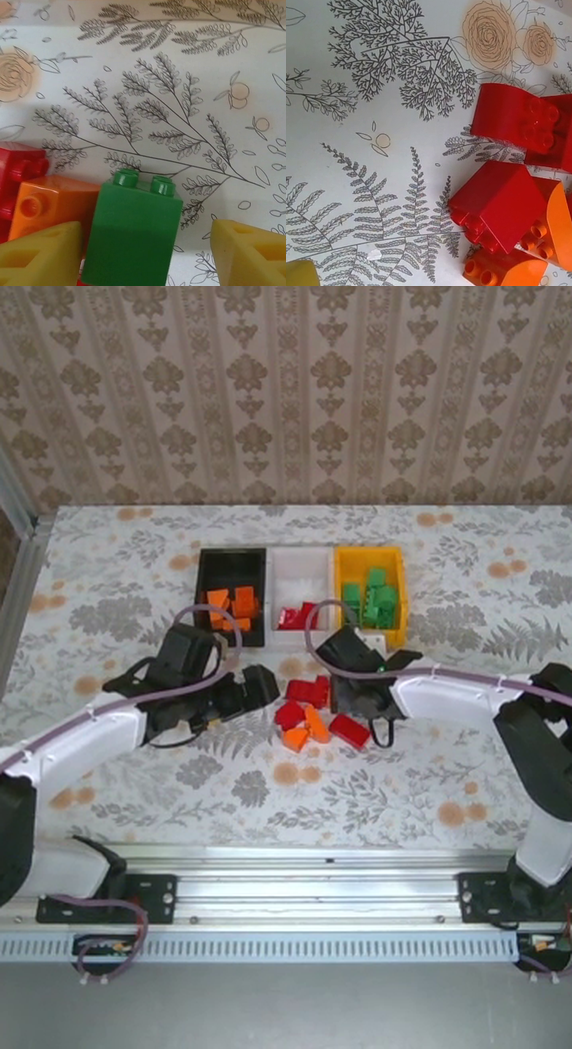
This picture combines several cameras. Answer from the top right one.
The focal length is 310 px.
Input: displacement to the orange brick at pixel 506,278, fingertip origin, gripper axes
Answer in a sentence.
Output: You'd move 2.0 cm to the right, 5.7 cm down and 5.1 cm forward.
